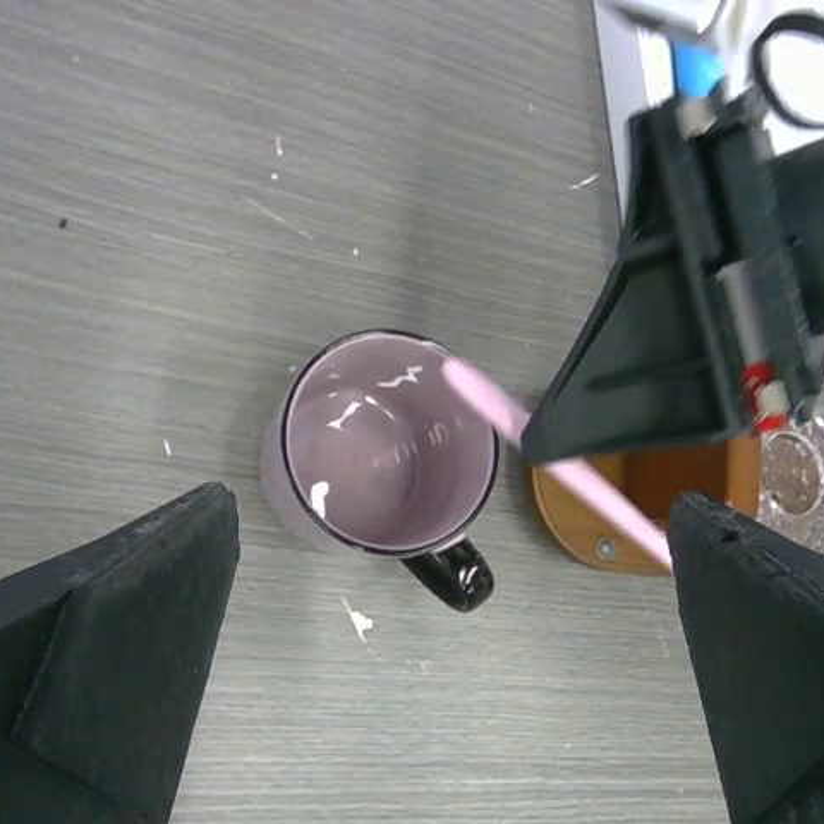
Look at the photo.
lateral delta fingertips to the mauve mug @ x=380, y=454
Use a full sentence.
The horizontal offset in the image from the tool tip to the mauve mug @ x=380, y=454 is 3.8 centimeters to the left.
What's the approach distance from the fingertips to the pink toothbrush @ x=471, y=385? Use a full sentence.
The axial distance from the jaws to the pink toothbrush @ x=471, y=385 is 11.4 centimeters.
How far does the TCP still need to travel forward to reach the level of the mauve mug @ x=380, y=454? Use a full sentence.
In the pointing direction, the distance still to close between the jaws and the mauve mug @ x=380, y=454 is 13.7 centimeters.
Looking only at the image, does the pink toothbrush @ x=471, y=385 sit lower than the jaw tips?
No.
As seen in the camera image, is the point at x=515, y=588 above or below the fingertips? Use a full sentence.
The point at x=515, y=588 appears below the fingertips in the camera image.
